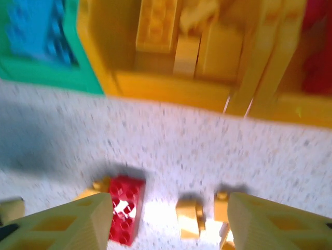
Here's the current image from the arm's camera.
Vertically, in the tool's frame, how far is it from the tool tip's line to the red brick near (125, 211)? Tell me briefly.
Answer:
It's 8.8 cm down.
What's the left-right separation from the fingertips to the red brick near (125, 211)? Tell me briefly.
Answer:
Something like 4.2 cm to the left.
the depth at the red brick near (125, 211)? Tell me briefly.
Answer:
19.7 cm from the camera.
